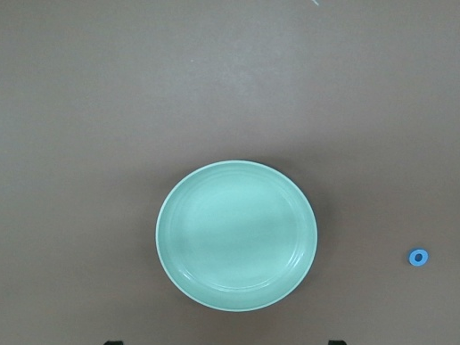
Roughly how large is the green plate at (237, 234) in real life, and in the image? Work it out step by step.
True size: about 19.6 cm
Opposite edges: (156, 235), (316, 235)
Size in the image = 316 - 156 = 160 px
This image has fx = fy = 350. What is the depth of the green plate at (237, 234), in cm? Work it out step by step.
Depth = focal length * true size / size in the image = 350 * 19.6 / 160 = 42.9 cm
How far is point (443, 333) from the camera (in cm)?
50.0
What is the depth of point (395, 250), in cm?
45.9
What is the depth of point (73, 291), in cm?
46.6
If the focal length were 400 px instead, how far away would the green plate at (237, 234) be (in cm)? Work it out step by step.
Depth = focal length * true size / size in the image = 400 * 19.6 / 160 = 49.0 cm
